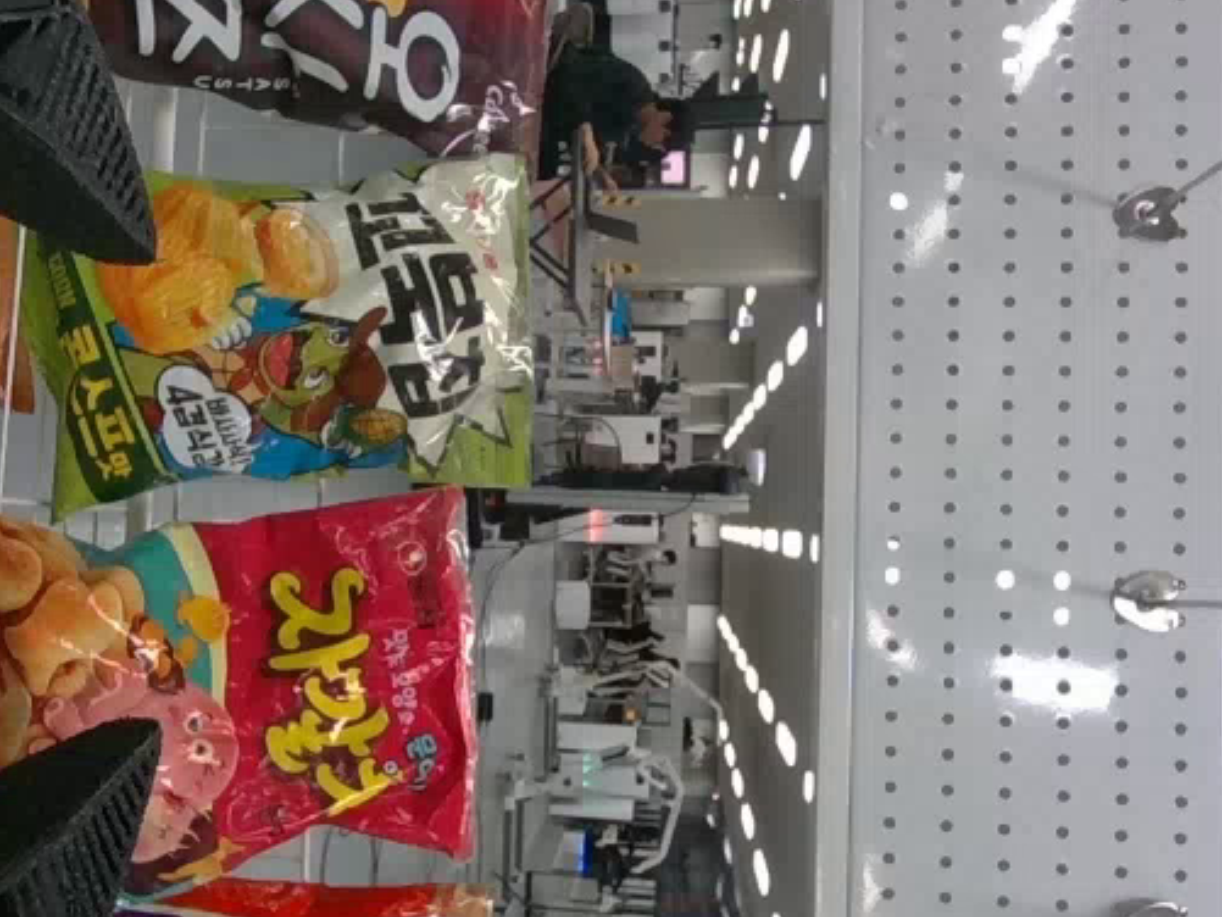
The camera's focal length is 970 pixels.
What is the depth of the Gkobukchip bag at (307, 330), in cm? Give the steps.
Physical span ≈ 22.0 cm
Edge pixels: (34, 348), (529, 316)
Span in the image = √((529 - 34)² + (348 - 316)²) = 496 px
Depth = focal length · physical span / span in the image = 970 · 22.0 / 496 = 43.0 cm
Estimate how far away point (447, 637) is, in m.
0.445
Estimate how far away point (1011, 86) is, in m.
0.427
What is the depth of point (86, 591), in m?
0.375
